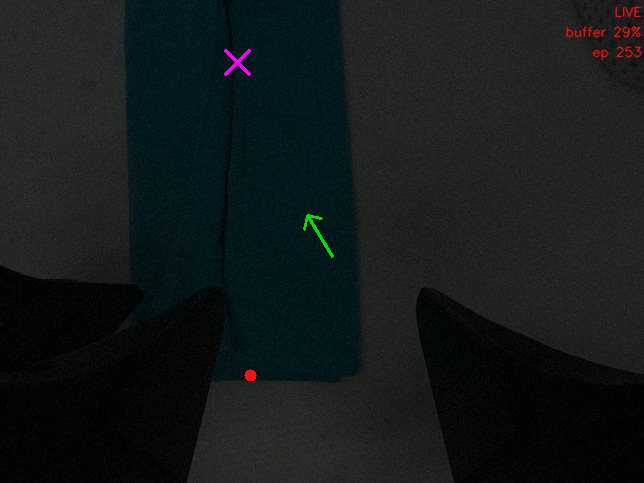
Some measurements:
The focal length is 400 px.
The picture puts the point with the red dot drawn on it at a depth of 313 millimetres.
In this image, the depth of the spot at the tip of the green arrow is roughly 334 millimetres.
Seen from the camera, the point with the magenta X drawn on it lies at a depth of 369 millimetres.
